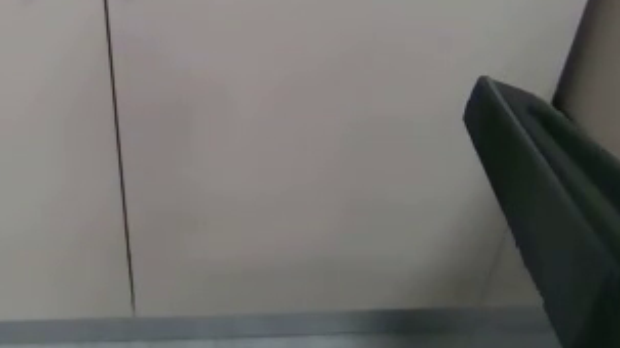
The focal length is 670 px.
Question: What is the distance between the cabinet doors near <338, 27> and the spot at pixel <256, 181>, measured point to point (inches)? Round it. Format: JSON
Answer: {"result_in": 7}

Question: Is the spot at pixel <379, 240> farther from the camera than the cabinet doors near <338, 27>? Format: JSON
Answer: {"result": true}

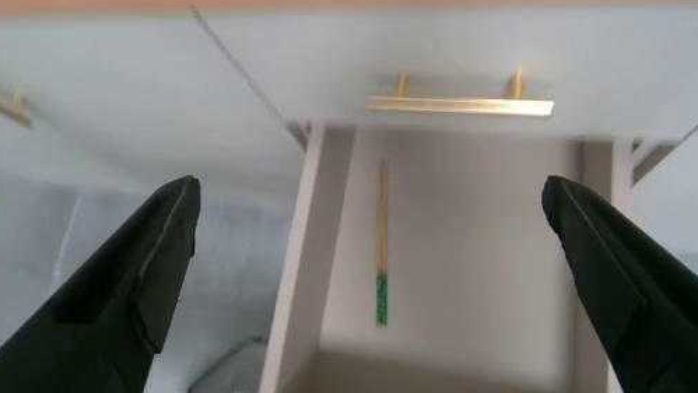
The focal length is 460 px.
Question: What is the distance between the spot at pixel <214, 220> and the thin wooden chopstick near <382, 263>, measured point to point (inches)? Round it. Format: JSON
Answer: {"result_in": 27}

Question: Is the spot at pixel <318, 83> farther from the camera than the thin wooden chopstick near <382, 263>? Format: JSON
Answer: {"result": false}

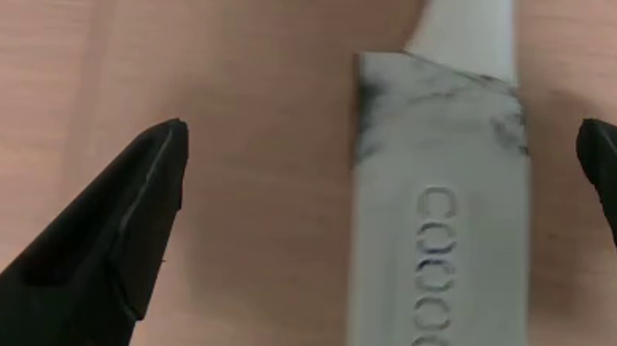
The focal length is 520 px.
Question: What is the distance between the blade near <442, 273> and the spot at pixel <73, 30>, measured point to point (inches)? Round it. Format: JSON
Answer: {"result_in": 6}

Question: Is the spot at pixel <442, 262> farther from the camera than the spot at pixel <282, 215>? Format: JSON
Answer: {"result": false}

